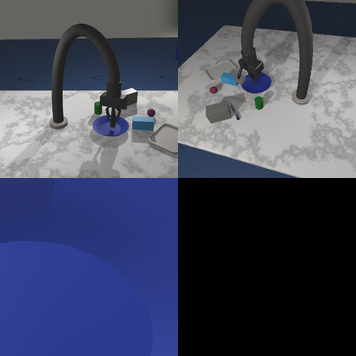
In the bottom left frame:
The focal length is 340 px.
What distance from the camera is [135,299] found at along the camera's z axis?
0.13 m

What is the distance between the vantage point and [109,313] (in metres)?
0.13

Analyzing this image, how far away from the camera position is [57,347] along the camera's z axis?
5.23 inches

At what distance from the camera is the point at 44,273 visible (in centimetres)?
11.7

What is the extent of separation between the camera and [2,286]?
0.385 feet

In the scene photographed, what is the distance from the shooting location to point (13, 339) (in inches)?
5.07

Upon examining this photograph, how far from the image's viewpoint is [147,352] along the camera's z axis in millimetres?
139

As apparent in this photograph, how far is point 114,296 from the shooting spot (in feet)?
0.41

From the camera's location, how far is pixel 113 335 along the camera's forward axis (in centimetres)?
13.3
